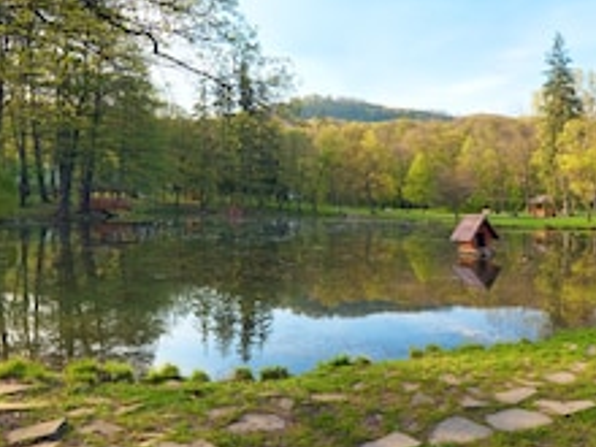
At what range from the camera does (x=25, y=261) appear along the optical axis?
16.2 m

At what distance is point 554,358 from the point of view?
578cm

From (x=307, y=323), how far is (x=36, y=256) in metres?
10.4

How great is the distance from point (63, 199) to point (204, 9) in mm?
32389

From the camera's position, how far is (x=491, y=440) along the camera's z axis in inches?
136

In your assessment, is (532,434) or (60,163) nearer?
(532,434)

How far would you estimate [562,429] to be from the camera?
11.7 ft

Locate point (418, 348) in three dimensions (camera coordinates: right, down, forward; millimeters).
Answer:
(1369, 1382, 7639)

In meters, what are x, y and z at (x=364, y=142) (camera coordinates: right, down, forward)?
(5.32, -6.22, 53.08)

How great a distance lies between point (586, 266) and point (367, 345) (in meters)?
9.70

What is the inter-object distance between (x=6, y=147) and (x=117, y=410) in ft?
112

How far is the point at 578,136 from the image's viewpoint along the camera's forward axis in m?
40.4

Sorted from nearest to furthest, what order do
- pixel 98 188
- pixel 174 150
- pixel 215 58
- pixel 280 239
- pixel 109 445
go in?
pixel 109 445
pixel 215 58
pixel 280 239
pixel 174 150
pixel 98 188

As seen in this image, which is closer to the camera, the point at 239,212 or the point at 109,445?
the point at 109,445

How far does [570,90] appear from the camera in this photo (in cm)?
4694

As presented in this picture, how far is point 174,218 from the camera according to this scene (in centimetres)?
4082

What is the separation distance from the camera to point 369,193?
174ft

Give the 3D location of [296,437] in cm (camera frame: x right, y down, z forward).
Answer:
(1, 109, 360)

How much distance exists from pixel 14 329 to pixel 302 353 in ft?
11.8

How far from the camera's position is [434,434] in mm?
3591

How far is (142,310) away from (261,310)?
1.64 metres

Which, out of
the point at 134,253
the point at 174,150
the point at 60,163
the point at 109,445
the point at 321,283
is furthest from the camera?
the point at 174,150

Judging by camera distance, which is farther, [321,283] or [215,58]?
[321,283]
